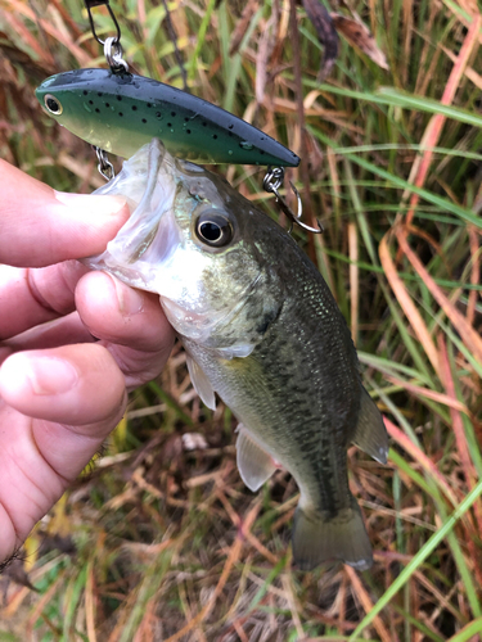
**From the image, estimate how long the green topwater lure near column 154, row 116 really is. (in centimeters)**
~7.1 cm

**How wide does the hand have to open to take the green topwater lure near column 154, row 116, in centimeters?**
~2.1 cm

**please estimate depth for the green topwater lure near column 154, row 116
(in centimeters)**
~14.8 cm

